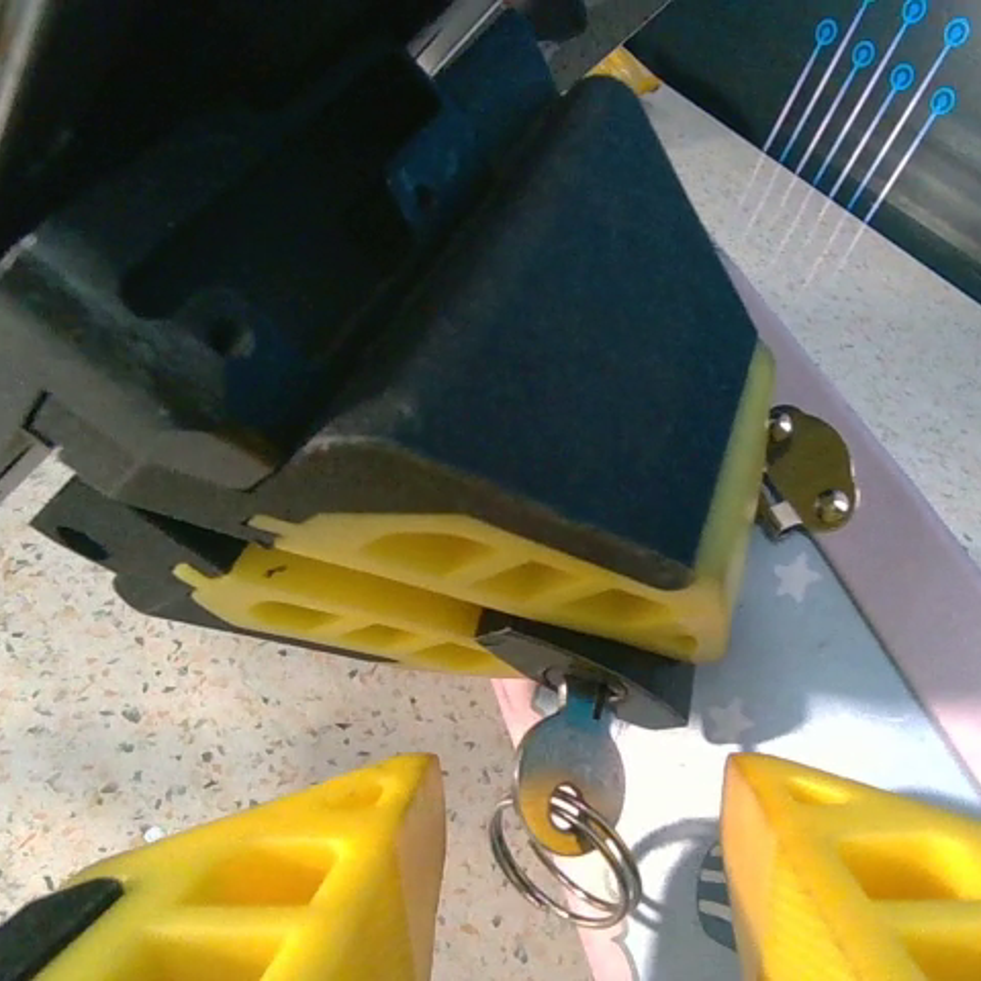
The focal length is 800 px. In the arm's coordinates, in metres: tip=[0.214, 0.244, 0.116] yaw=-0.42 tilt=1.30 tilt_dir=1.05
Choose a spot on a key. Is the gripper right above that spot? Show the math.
Key: pixel (569, 761)
Spot straight below the gripper: (581, 797)
Error right in the image ≈ -0.002 m
Error up in the image ≈ 0.004 m
Image right, in the arm's axes = (cos(yaw), sin(yaw)) = (cos(-0.42), sin(-0.42)) = (0.913, -0.408)
Image up, in the arm's axes = (-sin(yaw), cos(yaw)) = (0.408, 0.913)
Move = error right × image right + error up × image up = -0.002 × (0.913, -0.408) + 0.004 × (0.408, 0.913) = (0.000, 0.004) m
Goal = tip + move = (0.214, 0.244) + (0.000, 0.004) = (0.214, 0.248) m
Distance to move = √(0.000² + 0.004²) = 0.004 m
Lined up (within 0.02 m)? 0.004 < 0.02, so yes
